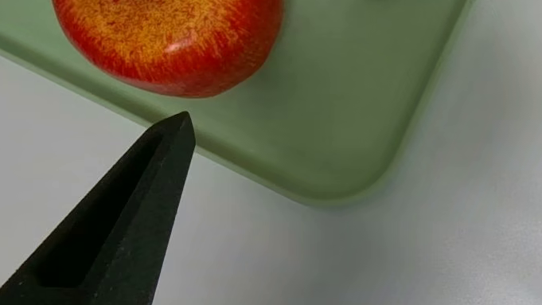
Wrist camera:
[INFO] larger camera distance the tray at (339, 169) or point (198, 41): the tray at (339, 169)
[INFO] depth of point (244, 46): 0.183 m
[INFO] point (219, 136) distance from lens: 0.240 m
[INFO] point (430, 59) camera range: 0.212 m
[INFO] point (503, 303) distance from lens: 0.204 m
